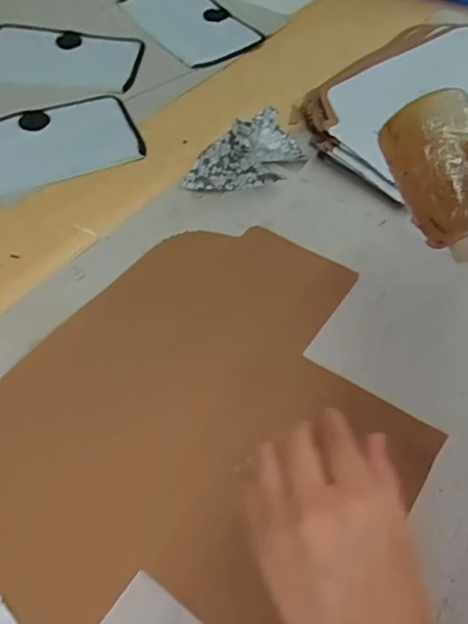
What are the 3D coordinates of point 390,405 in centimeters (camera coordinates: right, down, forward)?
(12.5, 7.5, 38.4)

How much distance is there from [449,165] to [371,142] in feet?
1.523

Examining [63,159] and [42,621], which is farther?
[63,159]

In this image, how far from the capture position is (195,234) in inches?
19.35

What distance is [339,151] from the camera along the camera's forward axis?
53.6 centimetres

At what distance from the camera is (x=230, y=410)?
1.332 feet

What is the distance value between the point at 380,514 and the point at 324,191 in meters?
0.372

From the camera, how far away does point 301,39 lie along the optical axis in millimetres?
781

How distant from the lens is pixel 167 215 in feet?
1.676

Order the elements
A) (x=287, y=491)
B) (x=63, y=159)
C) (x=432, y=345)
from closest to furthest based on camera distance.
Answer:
1. (x=287, y=491)
2. (x=432, y=345)
3. (x=63, y=159)

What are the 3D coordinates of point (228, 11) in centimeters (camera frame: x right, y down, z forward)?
(-0.9, -47.6, 74.9)

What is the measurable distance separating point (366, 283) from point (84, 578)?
0.339m

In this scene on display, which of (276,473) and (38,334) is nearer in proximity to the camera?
(276,473)

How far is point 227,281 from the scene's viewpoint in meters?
0.454

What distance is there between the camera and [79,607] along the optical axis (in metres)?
0.338

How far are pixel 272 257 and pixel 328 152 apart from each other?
0.518 ft

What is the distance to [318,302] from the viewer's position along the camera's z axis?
1.486ft

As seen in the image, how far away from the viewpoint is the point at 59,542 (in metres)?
0.355

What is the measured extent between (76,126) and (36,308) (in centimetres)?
26.4

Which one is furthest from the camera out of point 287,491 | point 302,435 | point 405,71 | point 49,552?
point 405,71

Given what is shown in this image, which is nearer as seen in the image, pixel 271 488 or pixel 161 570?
pixel 271 488

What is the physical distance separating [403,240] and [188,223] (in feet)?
0.726

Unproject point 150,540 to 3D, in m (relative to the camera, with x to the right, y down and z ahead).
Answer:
(-0.065, 0.176, 0.371)
